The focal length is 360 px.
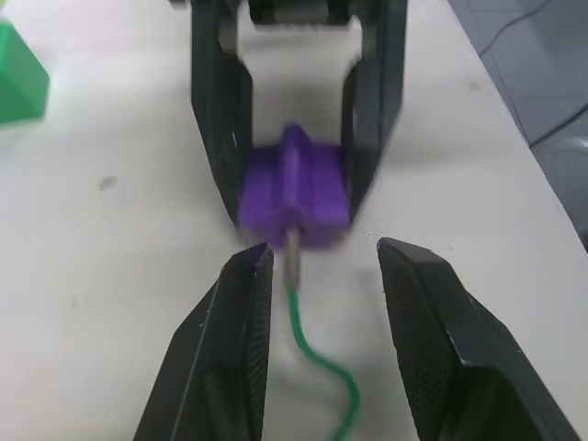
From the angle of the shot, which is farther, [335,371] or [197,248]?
[197,248]

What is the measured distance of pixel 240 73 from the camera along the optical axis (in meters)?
0.110

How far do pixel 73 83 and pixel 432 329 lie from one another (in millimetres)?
184

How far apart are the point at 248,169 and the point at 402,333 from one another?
0.065 meters

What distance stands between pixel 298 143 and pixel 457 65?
4.20 inches

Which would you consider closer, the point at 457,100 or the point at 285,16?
the point at 285,16

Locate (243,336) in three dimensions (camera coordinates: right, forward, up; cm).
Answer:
(-0.9, 6.3, -2.1)

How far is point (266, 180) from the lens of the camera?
10.8cm

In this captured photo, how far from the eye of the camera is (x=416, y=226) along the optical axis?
123mm

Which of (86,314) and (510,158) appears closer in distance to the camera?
(86,314)

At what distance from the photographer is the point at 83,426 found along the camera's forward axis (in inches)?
3.73

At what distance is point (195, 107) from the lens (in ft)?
0.346

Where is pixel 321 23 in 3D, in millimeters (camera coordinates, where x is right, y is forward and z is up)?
(9, 122, 66)

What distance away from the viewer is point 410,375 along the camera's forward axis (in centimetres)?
7.4

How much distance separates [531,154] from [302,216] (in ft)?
0.333

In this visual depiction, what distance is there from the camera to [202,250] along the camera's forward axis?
0.121 m

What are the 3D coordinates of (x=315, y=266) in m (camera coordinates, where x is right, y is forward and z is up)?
(0.007, 0.116, -0.015)

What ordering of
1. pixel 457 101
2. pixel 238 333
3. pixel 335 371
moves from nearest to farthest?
pixel 238 333
pixel 335 371
pixel 457 101

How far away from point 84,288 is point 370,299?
91 mm

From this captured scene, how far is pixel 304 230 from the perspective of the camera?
107mm

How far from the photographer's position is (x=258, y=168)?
111 millimetres

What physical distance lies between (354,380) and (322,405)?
1.1cm

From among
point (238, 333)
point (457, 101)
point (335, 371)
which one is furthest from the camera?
point (457, 101)
